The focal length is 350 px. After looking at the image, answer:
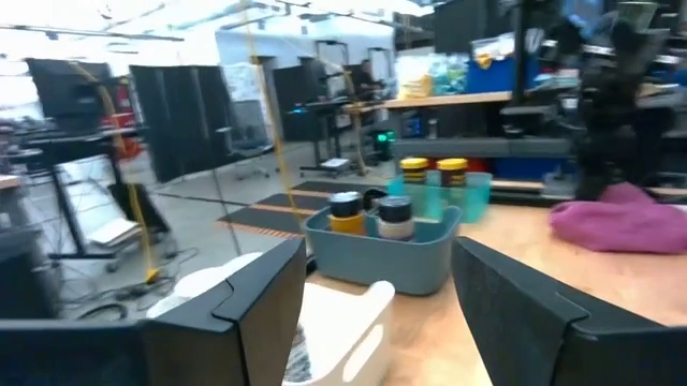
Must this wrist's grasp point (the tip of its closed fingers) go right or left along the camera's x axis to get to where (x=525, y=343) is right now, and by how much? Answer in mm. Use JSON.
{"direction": "right", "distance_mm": 26}

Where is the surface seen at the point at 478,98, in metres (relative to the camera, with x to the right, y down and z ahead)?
(0.839, -0.628, 2.209)

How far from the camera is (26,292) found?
1801 mm

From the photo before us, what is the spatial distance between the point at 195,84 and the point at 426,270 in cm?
564.0

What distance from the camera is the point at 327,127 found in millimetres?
5101

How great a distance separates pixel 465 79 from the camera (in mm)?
2354

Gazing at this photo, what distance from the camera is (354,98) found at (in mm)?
5007

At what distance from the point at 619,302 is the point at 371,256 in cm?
28.1

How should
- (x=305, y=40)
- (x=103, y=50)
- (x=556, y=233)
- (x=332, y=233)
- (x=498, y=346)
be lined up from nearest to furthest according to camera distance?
1. (x=498, y=346)
2. (x=332, y=233)
3. (x=556, y=233)
4. (x=103, y=50)
5. (x=305, y=40)

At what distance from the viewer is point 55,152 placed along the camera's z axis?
2.369 meters

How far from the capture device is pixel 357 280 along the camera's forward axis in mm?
465

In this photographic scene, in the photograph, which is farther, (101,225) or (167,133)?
(167,133)

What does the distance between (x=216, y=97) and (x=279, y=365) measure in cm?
591.8

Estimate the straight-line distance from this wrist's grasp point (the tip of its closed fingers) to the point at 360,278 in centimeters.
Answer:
36.3

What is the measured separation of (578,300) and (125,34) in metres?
5.969

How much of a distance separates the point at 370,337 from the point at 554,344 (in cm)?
24.7

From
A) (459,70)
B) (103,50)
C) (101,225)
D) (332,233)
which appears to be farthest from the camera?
(103,50)

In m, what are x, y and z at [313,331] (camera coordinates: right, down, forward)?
(-0.035, 0.145, 0.371)

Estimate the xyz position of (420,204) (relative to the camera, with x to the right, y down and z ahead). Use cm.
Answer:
(14.5, 1.5, 68.5)

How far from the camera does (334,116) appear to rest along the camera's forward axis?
5.051 m

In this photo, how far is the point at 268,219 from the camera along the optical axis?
11.092 feet

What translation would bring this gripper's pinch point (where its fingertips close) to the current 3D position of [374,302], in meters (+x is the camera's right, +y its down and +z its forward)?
(0.015, 0.078, 0.208)

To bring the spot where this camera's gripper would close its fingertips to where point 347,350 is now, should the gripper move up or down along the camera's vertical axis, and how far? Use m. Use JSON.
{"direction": "down", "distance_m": 0.088}

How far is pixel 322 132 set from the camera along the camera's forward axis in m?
5.059

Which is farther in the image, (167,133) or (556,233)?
(167,133)

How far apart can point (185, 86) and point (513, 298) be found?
585.1 cm

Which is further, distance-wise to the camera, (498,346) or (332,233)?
(332,233)
